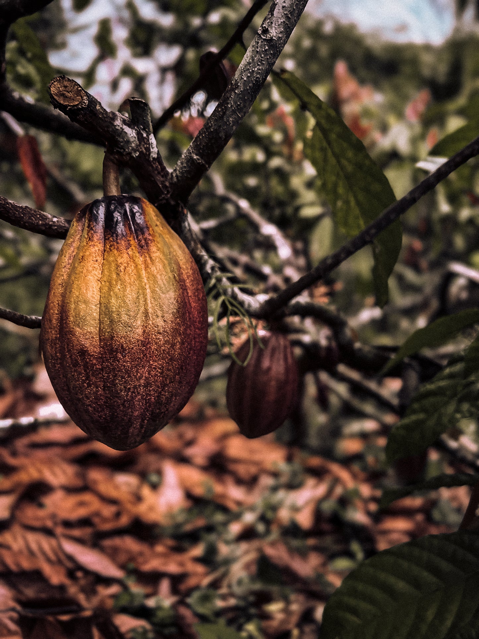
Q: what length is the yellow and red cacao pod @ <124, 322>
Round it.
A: 17cm.
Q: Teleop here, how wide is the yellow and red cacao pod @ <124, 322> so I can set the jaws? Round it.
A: 11cm.
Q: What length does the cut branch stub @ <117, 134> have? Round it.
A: 11cm.
